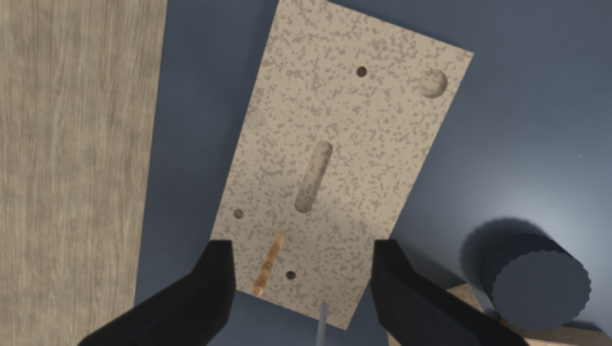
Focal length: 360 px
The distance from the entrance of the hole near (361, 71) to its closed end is 0.5 cm.
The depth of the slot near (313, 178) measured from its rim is 0.4 cm.
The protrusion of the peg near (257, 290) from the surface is 6.1 cm.
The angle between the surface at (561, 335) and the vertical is 0°.
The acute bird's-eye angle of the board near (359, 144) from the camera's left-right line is 71°.
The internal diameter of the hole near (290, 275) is 0.7 cm.
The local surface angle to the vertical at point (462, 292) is 0°.
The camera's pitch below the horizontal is 73°.
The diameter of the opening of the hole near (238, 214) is 0.7 cm.
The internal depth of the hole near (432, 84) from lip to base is 0.3 cm.
